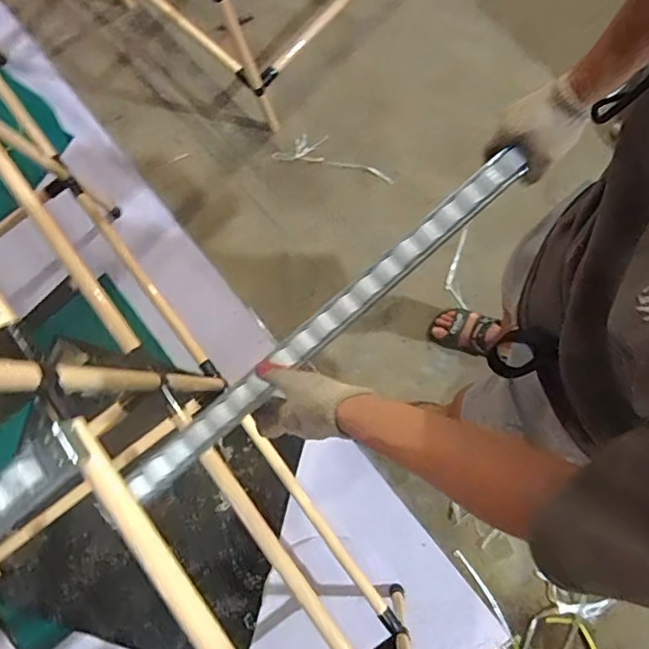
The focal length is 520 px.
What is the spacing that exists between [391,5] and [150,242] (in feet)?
3.40

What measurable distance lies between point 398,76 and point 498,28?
0.32m

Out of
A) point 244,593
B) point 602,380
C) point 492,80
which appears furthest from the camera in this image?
point 492,80

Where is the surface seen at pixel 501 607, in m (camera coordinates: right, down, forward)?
(0.463, 0.740, 1.359)

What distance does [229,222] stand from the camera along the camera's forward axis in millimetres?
1554

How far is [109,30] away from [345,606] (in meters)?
1.88

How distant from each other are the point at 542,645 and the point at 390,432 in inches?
48.51

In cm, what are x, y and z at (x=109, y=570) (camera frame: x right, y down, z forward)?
(-57.9, 66.3, 139.9)

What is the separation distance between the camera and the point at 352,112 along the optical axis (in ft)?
5.17

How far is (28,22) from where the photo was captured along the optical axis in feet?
5.85

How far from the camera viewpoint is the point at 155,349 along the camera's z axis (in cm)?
140.6

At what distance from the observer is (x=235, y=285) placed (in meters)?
1.52

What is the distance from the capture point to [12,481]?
511mm

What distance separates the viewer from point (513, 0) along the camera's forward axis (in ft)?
5.12

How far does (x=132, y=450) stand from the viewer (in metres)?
1.20

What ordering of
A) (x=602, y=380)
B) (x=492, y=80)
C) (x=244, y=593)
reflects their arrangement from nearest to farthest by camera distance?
(x=602, y=380), (x=244, y=593), (x=492, y=80)

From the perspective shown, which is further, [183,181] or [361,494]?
[183,181]

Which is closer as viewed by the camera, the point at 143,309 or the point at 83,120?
the point at 143,309

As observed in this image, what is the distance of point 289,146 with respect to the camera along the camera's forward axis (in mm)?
1574

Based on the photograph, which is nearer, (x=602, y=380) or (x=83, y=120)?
(x=602, y=380)

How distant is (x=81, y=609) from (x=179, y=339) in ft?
2.65

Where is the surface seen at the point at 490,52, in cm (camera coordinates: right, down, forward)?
(49.7, -81.5, 155.6)

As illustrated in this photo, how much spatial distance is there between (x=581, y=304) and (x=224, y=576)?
125.7 centimetres
